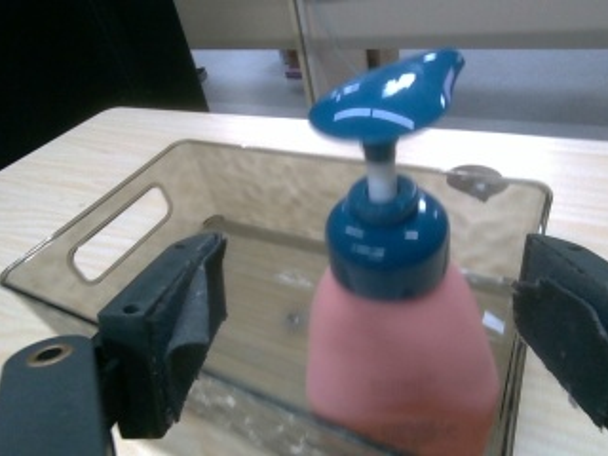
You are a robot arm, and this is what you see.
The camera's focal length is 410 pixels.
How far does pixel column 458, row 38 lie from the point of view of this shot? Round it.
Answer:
I'd say 4 ft.
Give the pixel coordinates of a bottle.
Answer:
column 399, row 350
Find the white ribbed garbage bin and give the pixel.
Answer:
I can't find the white ribbed garbage bin in this picture.
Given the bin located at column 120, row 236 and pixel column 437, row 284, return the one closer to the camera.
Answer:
Closer: pixel column 437, row 284
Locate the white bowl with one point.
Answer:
I don't see a white bowl.
